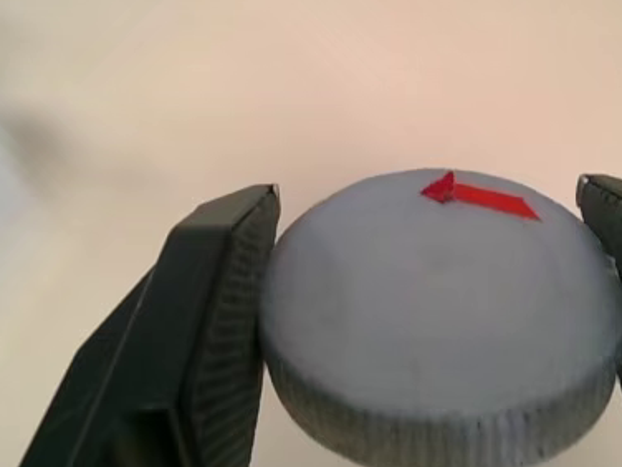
Looking through the camera, the lid at pixel (439, 320) is about 75 mm away.
Relative to the camera, the point at (515, 305) sits at a depth of 75 mm.
The camera sees the point at (462, 442) at a depth of 66 mm.
The camera is separated from the point at (493, 300) by 76 mm.
The distance between the camera and the point at (477, 252) comes out to 82 mm.
The depth of the point at (530, 275) is 78 mm.
The point at (288, 308) is at a depth of 81 mm.
